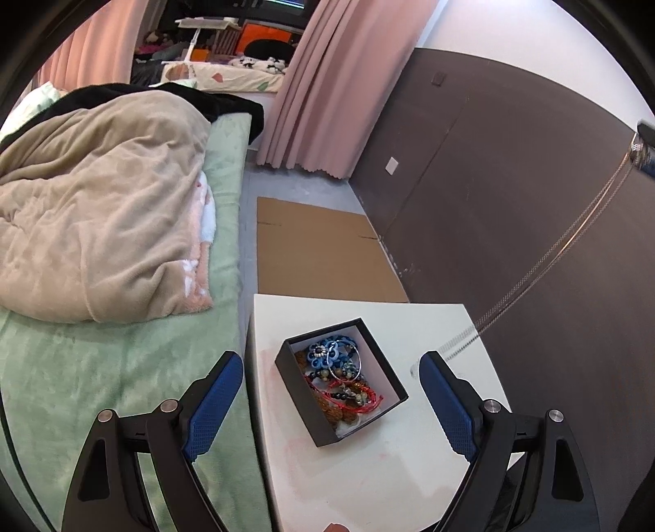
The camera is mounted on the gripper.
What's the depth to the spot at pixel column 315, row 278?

It's roughly 103.7 centimeters from the lens.

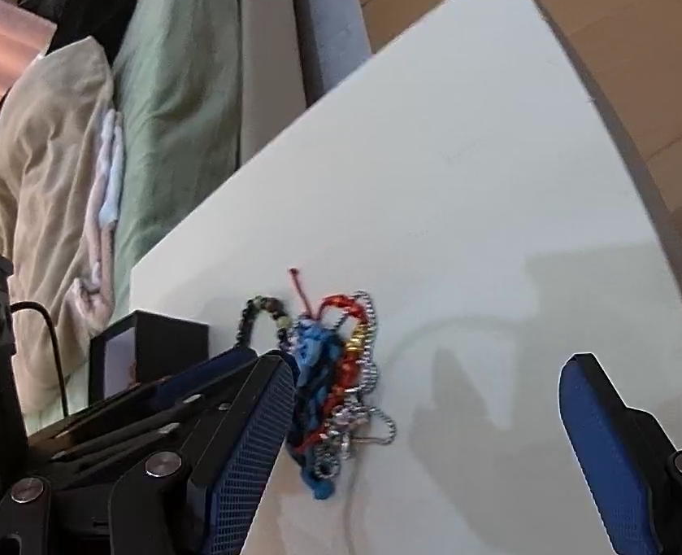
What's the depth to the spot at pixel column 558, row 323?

It's roughly 17.5 centimeters from the lens.

